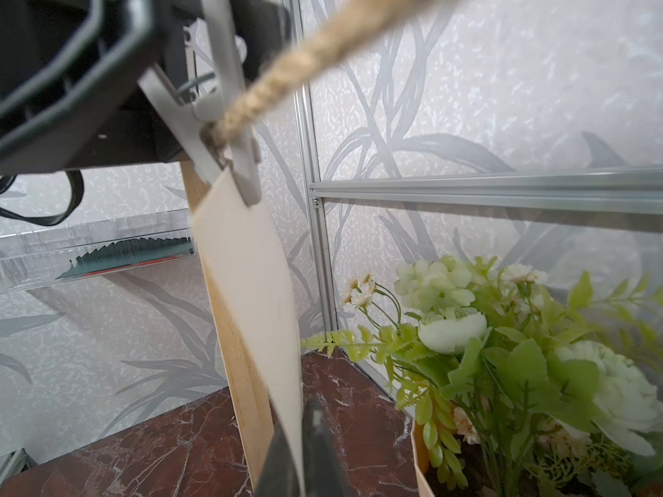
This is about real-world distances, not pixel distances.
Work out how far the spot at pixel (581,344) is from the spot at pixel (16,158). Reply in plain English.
Roughly 29.8 centimetres.
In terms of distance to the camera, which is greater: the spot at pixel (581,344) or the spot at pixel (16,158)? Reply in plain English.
The spot at pixel (581,344).
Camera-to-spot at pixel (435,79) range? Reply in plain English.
Estimated at 38.6 centimetres.
